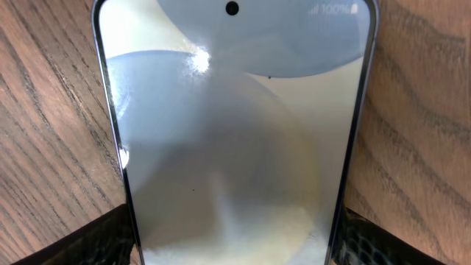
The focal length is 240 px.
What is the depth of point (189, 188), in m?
0.082
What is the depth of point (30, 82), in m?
0.080
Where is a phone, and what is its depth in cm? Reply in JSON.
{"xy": [236, 74], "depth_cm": 6.7}
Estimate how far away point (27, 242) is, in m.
0.105
